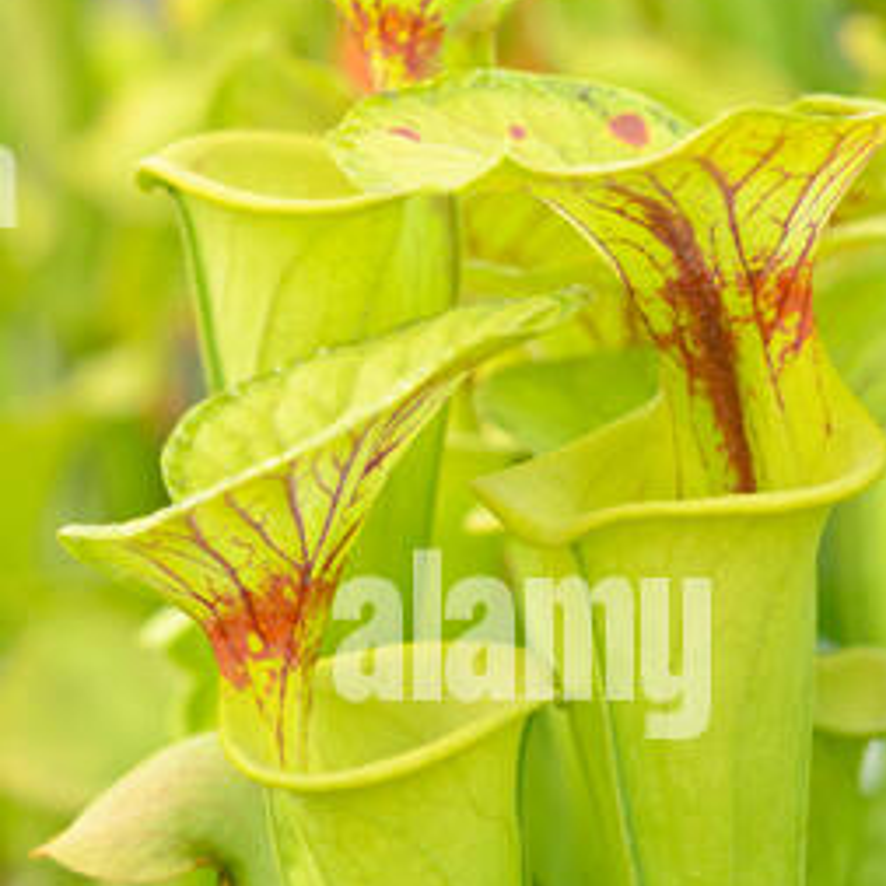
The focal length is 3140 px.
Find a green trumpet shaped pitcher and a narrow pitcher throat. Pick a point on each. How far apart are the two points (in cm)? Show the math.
Green trumpet shaped pitcher: pixel (705, 849), depth ≈ 56.7 cm
Narrow pitcher throat: pixel (390, 716), depth ≈ 57.8 cm
Offset in the image plane ≈ 6.2 cm
Depth offset = 57.8 - 56.7 = 1.1 cm
Total distance = √(offset in the image plane² + depth offset²) = √(6.2² + 1.1²) = 6.3 cm
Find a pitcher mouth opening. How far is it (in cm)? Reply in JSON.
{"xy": [646, 485], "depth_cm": 57.8}
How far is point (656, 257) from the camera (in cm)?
54.2
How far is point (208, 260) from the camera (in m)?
0.59
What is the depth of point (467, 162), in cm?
52.3
